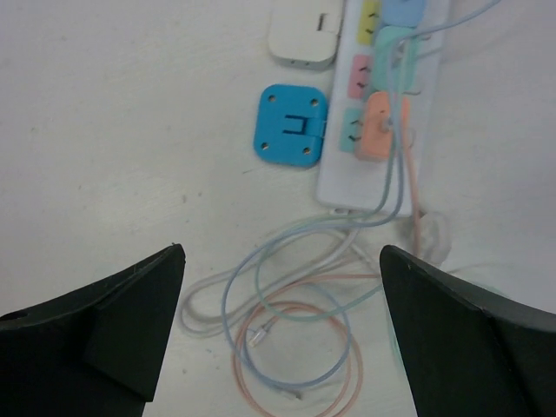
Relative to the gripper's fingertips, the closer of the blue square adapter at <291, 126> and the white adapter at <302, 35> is the blue square adapter.
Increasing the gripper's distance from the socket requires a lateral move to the left.
